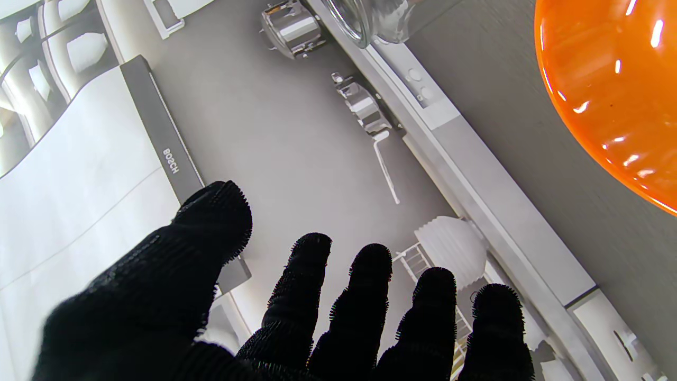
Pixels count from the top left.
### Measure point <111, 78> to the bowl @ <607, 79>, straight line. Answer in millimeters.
739 mm

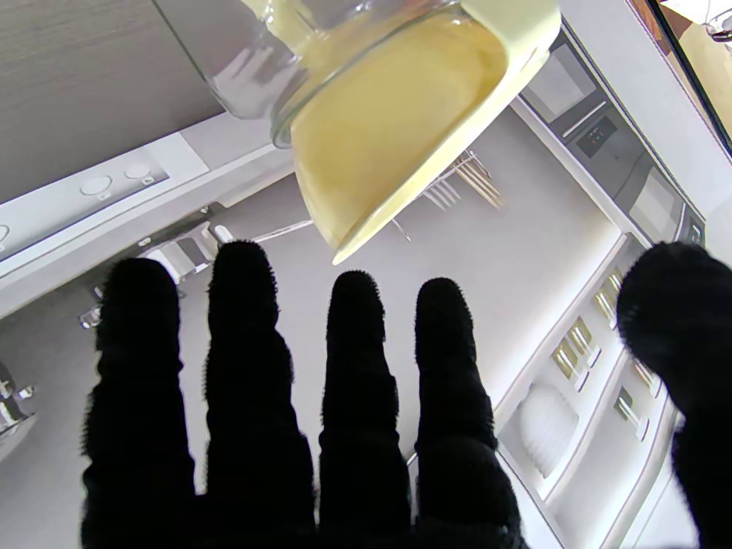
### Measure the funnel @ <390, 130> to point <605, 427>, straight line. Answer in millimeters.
639 mm

